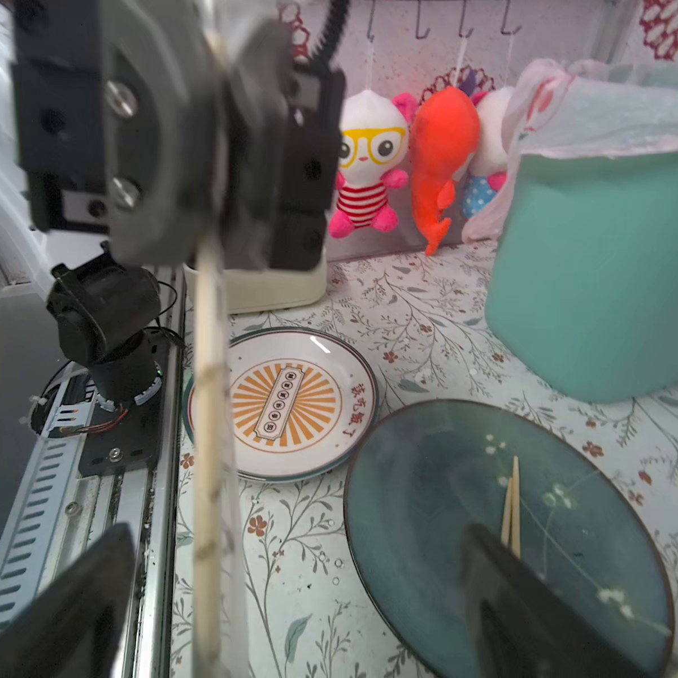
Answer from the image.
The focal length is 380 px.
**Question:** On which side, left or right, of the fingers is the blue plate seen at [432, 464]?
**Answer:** right

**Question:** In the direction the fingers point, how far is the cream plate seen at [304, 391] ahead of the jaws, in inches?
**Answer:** approximately 11.1 inches

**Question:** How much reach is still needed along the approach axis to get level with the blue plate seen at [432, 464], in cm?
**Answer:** approximately 18.9 centimeters

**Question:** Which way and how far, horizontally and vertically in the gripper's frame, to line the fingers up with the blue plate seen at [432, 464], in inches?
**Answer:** 4.6 inches right and 6.3 inches down

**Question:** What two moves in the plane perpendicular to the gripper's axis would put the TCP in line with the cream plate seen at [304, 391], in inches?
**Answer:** 0.2 inches right and 6.0 inches down

